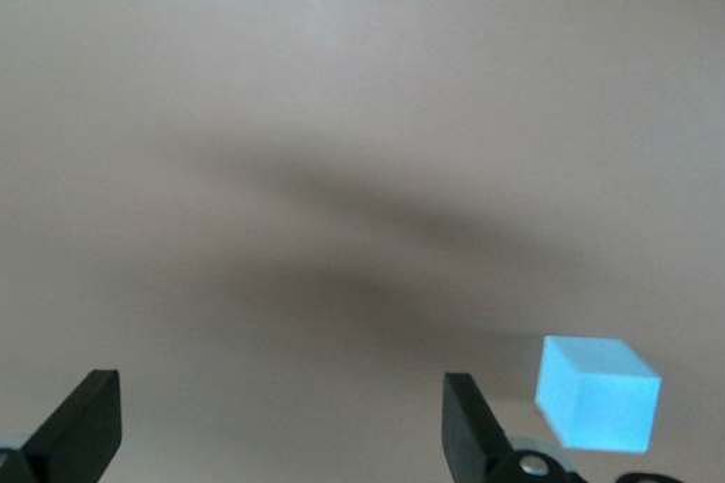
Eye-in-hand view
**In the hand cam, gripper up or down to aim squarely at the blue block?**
down

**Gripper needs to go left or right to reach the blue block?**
right

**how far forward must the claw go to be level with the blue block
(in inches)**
8.3

